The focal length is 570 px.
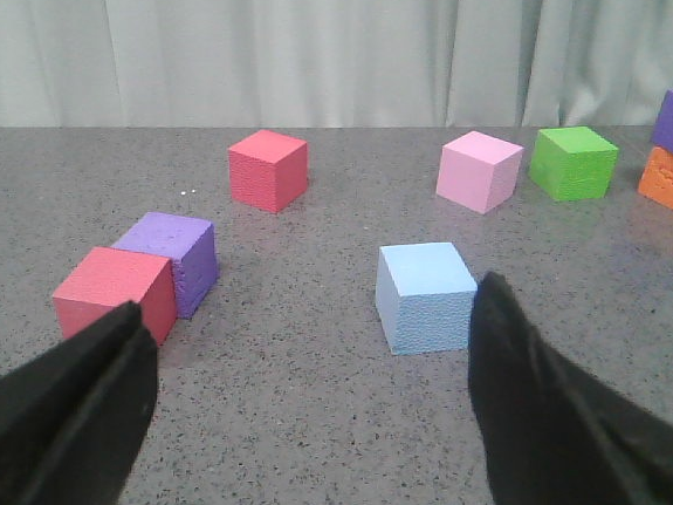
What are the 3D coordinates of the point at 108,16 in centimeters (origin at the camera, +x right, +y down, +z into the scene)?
(-27.9, -28.8, 68.7)

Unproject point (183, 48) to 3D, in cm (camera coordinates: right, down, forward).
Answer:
(-19.5, -25.9, 71.7)

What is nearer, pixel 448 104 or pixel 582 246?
pixel 582 246

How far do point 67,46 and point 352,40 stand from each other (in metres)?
0.36

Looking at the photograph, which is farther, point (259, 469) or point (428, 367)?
point (428, 367)

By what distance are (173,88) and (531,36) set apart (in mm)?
474

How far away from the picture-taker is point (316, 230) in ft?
1.90

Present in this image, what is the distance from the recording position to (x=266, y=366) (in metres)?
0.43

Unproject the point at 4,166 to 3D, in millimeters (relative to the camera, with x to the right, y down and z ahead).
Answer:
(-390, -100, 667)

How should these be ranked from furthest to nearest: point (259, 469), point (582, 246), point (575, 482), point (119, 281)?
point (582, 246) > point (119, 281) > point (259, 469) > point (575, 482)

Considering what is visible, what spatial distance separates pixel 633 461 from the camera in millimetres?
71

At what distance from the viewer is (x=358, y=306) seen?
486 mm

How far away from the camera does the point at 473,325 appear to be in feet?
0.38

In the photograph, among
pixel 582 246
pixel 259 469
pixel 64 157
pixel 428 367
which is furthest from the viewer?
pixel 64 157

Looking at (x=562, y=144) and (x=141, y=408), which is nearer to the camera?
(x=141, y=408)

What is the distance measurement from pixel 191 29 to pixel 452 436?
1.875 feet

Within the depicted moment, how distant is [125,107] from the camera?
75.6 cm

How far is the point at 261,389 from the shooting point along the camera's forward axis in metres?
0.41

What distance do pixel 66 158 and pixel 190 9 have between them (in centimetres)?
23.7

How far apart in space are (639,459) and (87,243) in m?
0.55

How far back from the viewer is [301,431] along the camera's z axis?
384 millimetres

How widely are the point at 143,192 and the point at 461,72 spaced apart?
1.421 feet

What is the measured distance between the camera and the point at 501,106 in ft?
2.59
